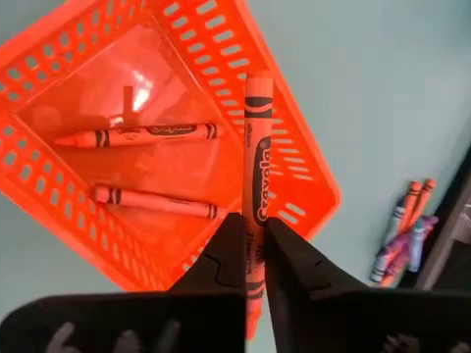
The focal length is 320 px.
Tell me the horizontal and vertical moves to align the end effector with the basket near (5, 147). Answer in a sentence.

Go 91 mm left and 25 mm up.

Approach-axis distance from fingertips to the basket near (5, 147), please. Tell me briefly.

17 mm in the pointing direction.

What's the distance from the claw tips to the orange crayon near (256, 157)? Tell me briefly.

Close to 27 mm.

